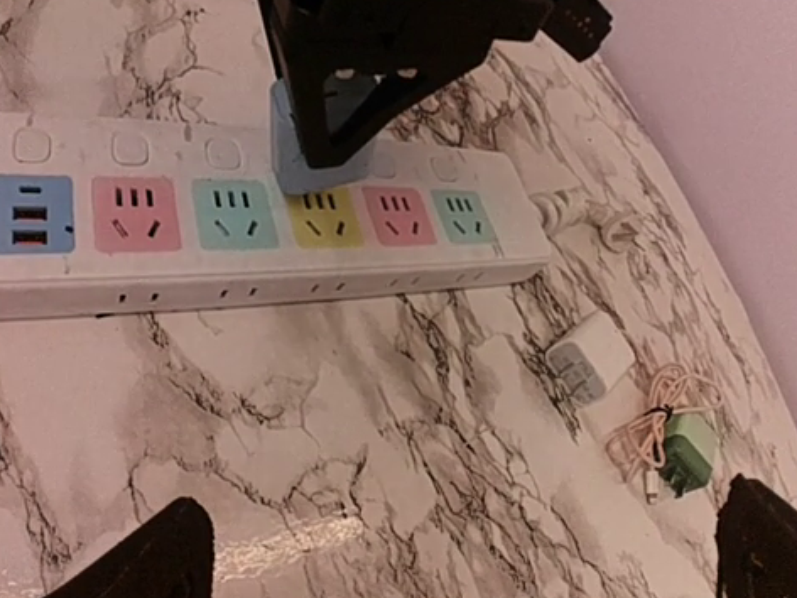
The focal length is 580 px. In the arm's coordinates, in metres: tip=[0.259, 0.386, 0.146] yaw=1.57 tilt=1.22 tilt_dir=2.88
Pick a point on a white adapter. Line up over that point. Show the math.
White adapter: pixel (593, 355)
Going straight down, the gripper lands at: (247, 577)
Error right in the image: about 0.169 m
Error up in the image: about 0.131 m
Image right, in the arm's axes = (cos(yaw), sin(yaw)) = (cos(1.57), sin(1.57)) = (0.001, 1.000)
Image up, in the arm's axes = (-sin(yaw), cos(yaw)) = (-1.000, 0.001)
Move = error right * image right + error up * image up = 0.169 * (0.001, 1.000) + 0.131 * (-1.000, 0.001) = (-0.131, 0.169) m
New position = tip + move = (0.259, 0.386) + (-0.131, 0.169) = (0.128, 0.555) m
Distance to move = sqrt((-0.131)^2 + 0.169^2) = 0.214 m
Lined up before moving (within 0.02 m)? 0.214 >= 0.02, so no
